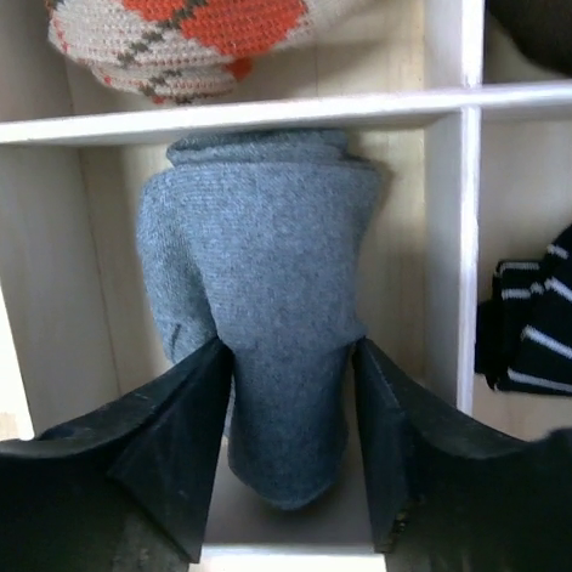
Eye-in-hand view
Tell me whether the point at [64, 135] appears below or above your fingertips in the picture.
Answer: Above.
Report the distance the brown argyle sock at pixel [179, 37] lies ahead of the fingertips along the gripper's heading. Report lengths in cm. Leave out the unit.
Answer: 2
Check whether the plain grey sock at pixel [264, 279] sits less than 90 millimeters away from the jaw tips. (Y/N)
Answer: Y.
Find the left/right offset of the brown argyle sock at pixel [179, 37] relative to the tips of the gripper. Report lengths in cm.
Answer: 2 left
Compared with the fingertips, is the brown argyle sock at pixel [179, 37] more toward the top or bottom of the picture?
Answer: Top.
